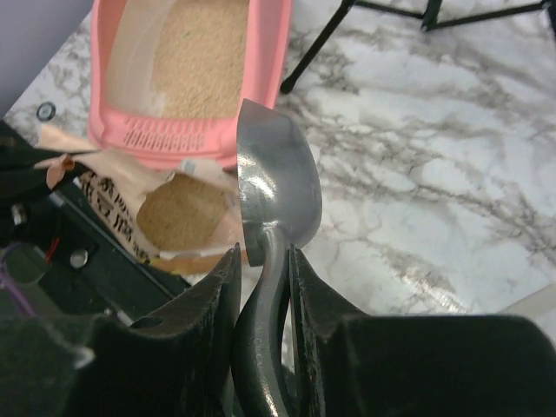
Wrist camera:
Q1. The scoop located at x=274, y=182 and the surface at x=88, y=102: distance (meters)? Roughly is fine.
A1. 0.60 m or so.

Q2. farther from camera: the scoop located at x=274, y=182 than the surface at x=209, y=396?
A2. yes

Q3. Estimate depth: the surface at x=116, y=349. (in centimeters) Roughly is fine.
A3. It's 4 cm away.

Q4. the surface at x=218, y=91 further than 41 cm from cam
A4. yes

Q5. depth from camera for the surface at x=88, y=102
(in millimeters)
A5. Its depth is about 613 mm.

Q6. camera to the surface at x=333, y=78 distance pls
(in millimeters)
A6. Around 529 mm.

